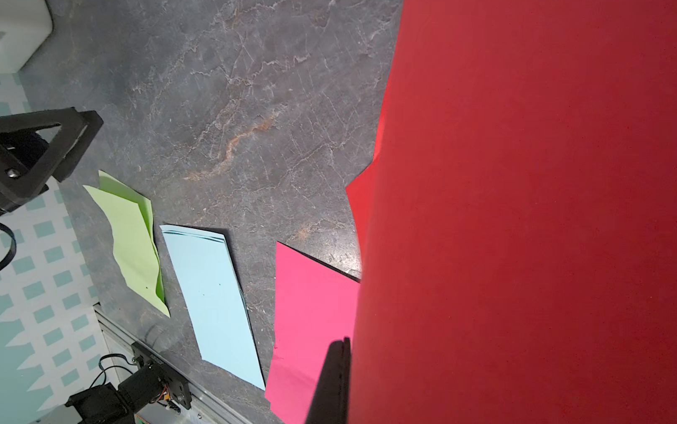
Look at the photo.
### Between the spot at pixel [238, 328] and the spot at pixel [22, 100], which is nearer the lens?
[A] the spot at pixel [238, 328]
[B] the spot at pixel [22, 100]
A

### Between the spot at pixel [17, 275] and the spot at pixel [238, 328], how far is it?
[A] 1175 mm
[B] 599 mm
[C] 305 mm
B

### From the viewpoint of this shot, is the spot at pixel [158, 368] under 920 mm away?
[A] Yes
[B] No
A

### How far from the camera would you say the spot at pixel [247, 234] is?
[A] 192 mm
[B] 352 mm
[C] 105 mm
B

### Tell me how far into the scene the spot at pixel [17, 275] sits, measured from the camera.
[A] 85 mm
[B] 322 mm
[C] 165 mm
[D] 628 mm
D

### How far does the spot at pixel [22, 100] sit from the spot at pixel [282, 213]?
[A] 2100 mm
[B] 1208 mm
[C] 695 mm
C

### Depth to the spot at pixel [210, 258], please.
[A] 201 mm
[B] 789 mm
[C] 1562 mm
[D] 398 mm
D

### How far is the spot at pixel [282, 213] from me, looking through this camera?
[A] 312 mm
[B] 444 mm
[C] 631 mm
A

